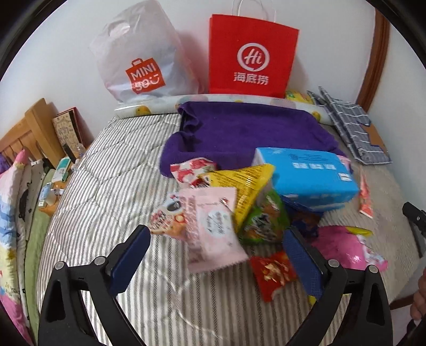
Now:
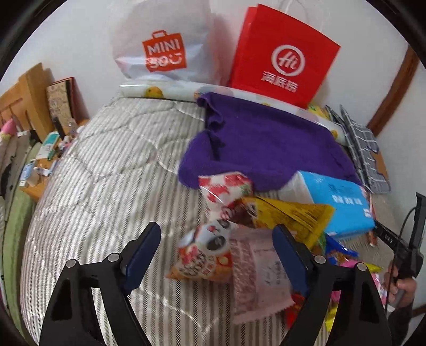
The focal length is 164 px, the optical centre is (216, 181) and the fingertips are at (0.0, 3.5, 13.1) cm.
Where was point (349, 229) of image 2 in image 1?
[316, 191]
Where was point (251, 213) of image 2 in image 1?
[207, 184]
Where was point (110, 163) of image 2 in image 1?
[111, 169]
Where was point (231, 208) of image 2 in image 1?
[194, 184]
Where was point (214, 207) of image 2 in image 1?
[184, 186]
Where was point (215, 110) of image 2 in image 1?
[192, 115]
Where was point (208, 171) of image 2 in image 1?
[178, 160]
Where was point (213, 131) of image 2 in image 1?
[190, 132]
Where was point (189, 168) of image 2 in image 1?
[165, 161]
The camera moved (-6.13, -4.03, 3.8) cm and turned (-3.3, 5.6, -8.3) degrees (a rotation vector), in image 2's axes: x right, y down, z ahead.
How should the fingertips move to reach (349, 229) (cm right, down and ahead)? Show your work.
Match in image 1: (316, 191)
Lens distortion: too large to triangulate
Depth by eye: about 14.7 cm
Right of the camera: about 16.5 cm
Down from the camera: about 5.9 cm
From the fingertips = (right, down, depth) - fingertips = (16.5, 5.9, 14.7) - (0.0, 3.5, 13.1) = (16.5, 2.4, 1.6) cm
Would closing now pinch that exact spot? no
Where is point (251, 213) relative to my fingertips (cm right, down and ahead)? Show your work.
Match in image 1: (207, 184)
Lens distortion: small
With the camera's turn undone = (207, 184) rotated by (3.3, -5.6, 8.3) degrees = (191, 172)
Shift in x = 191 - 251 = -60 px
Pixels from centre = 191 - 216 = -25 px
Depth = (focal length * move right - pixels from centre * move ahead) / shift = (164 * (-6.13) - (-25) * 3.8) / (-60) = (-1005.32 - (-95)) / (-60) = -910.32 / (-60) = 15.2 cm
Right of the camera = (x - centre x) * depth / focal length = (251 - 216) * 15.2 / 164 = 3.2 cm
Down from the camera = (y - centre y) * depth / focal length = (213 - 181) * 15.2 / 164 = 3.0 cm
From the fingertips = (right, down, depth) - fingertips = (3.2, 3.0, 15.2) - (0.0, 3.5, 13.1) = (3.2, -0.5, 2.1) cm
Would closing now pinch that exact spot? no
